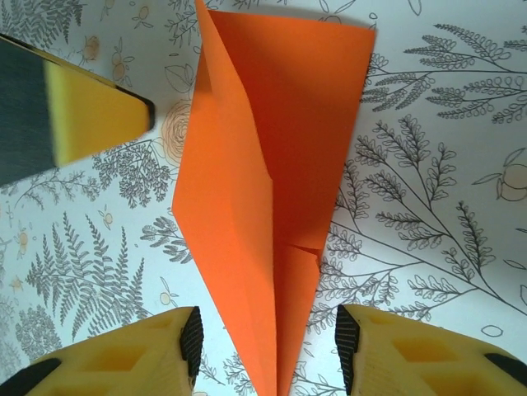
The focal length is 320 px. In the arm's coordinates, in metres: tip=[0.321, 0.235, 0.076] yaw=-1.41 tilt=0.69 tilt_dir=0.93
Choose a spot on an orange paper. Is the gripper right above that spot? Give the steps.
Orange paper: pixel (281, 80)
Where the gripper would land: (337, 278)
Gap right in the picture ≈ -0.022 m
Gap up in the picture ≈ 0.095 m
Picture right, in the arm's axes = (cos(yaw), sin(yaw)) = (cos(-1.41), sin(-1.41)) = (0.160, -0.987)
Picture up, in the arm's axes = (-sin(yaw), cos(yaw)) = (0.987, 0.160)
Move = gap right × picture right + gap up × picture up = -0.022 × (0.160, -0.987) + 0.095 × (0.987, 0.160) = (0.090, 0.037) m
New position = tip + move = (0.321, 0.235) + (0.090, 0.037) = (0.411, 0.272) m
Distance to move = √(0.090² + 0.037²) = 0.097 m
Lined up (within 0.02 m)? 0.097 ≥ 0.02, so no
